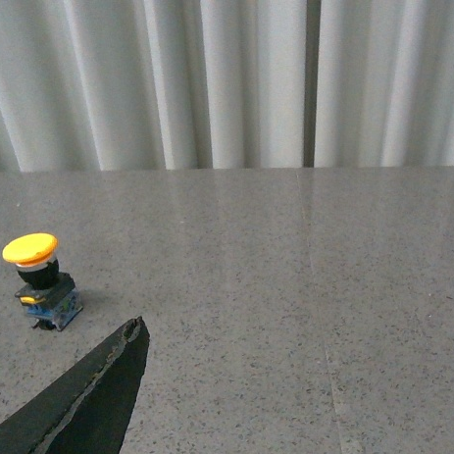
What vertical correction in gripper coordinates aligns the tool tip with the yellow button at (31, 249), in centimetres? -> It's 8.6 centimetres down.
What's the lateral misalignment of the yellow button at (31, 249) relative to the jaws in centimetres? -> My estimate is 18.6 centimetres to the left.
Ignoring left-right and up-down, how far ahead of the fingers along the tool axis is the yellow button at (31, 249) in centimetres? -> Roughly 17.8 centimetres ahead of the tips.
